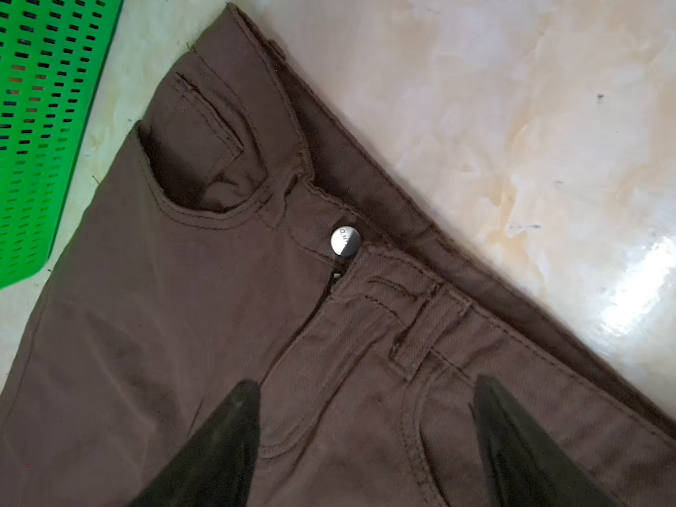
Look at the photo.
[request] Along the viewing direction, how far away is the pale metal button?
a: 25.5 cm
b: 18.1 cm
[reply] b
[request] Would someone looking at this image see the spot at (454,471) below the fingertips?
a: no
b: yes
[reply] b
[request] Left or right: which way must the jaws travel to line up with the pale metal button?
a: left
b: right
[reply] a
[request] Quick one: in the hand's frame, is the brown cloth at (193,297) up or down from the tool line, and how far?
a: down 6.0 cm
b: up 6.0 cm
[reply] a
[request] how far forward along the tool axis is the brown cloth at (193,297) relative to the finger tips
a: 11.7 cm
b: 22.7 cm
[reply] a
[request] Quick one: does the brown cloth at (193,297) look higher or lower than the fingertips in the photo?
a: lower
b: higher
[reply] b
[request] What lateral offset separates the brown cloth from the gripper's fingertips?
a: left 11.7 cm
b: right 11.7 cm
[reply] a
